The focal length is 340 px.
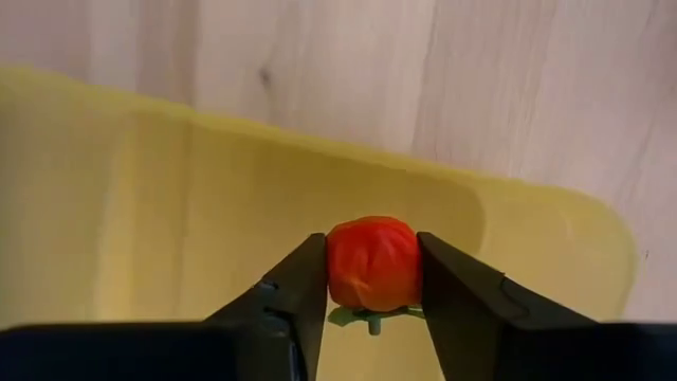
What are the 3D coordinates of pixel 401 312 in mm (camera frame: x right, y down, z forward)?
(18, 35, 99)

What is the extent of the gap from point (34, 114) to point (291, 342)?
0.17 metres

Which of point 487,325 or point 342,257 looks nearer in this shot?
point 487,325

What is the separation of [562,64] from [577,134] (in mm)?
30

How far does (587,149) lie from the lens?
0.472ft

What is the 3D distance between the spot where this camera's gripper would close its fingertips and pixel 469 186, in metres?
0.06

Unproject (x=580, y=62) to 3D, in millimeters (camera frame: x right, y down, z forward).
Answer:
(97, -51, 137)

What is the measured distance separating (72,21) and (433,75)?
0.15m

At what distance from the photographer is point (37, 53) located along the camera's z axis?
15.0 cm

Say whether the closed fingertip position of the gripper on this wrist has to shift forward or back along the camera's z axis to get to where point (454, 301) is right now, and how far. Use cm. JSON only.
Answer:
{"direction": "back", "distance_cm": 3.1}

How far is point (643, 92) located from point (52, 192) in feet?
0.84

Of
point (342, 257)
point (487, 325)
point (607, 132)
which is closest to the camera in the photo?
point (487, 325)

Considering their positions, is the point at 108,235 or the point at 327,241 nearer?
the point at 327,241

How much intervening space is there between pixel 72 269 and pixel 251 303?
0.15m

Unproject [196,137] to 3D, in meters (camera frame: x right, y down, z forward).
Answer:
(-0.062, -0.023, 0.150)

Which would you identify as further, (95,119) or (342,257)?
(95,119)

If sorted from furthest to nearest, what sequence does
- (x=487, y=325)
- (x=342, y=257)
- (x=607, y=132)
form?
(x=607, y=132)
(x=342, y=257)
(x=487, y=325)

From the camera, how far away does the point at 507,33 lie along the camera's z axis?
0.448ft

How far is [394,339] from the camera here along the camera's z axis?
0.518 ft

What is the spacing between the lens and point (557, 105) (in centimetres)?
14.1

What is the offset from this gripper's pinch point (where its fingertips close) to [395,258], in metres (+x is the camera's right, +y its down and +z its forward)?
(0.005, 0.000, -0.015)

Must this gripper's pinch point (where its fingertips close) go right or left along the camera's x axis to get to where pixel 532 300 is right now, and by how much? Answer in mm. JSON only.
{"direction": "right", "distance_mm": 25}

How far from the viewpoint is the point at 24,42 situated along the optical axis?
0.15 meters

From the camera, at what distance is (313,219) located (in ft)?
0.51

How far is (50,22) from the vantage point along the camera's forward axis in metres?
0.15

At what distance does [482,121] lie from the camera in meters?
0.14

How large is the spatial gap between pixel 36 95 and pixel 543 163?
0.22 metres
